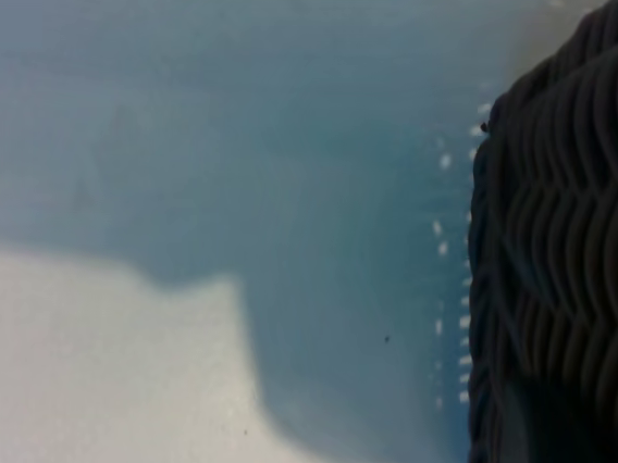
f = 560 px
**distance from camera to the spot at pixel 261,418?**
The image puts the spot at pixel 261,418 at a depth of 16.1cm.

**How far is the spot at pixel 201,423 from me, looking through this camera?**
The depth of the spot at pixel 201,423 is 15.9cm.

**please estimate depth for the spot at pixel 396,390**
Relative to the camera, the spot at pixel 396,390 sits at a depth of 16.8cm.

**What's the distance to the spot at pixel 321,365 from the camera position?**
From the viewpoint of this photo, the spot at pixel 321,365 is 16.1cm away.

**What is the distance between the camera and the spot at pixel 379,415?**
The spot at pixel 379,415 appears at a camera distance of 16.8cm.

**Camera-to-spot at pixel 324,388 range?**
The estimated depth of the spot at pixel 324,388 from the camera is 16.3cm.

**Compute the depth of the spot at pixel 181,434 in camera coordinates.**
The distance between the lens and the spot at pixel 181,434 is 15.9cm.

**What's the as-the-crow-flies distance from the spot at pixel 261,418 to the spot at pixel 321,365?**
In the real scene, the spot at pixel 261,418 and the spot at pixel 321,365 are separated by 2.3cm, point to point.

